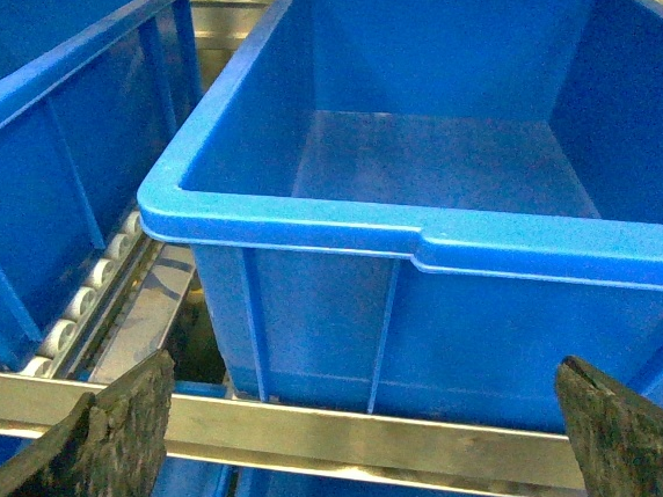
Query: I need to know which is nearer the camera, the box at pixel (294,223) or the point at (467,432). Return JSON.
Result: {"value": "box at pixel (294,223)"}
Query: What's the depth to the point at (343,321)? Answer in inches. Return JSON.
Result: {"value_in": 8.7}
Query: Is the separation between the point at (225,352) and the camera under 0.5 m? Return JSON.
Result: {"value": true}
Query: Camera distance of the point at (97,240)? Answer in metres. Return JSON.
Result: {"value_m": 0.375}
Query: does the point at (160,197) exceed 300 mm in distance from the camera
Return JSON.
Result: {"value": false}
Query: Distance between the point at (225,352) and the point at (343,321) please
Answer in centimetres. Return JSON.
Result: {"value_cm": 8.0}
